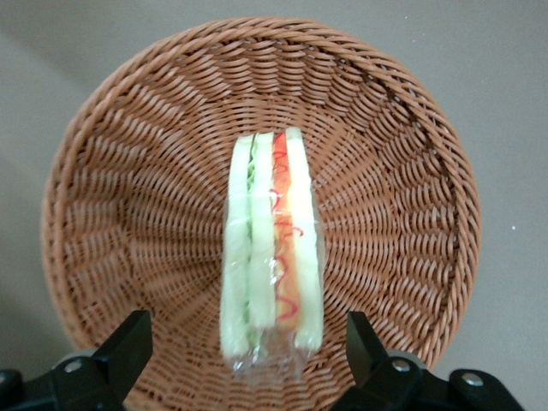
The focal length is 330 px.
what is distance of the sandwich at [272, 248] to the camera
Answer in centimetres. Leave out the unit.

16.8

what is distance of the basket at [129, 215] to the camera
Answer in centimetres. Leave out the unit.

25.8

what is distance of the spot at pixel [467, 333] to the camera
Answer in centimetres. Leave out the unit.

28.8

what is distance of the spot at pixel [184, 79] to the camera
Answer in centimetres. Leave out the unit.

22.4

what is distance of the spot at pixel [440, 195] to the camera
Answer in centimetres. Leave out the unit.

22.8

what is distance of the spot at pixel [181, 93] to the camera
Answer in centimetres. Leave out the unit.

23.3

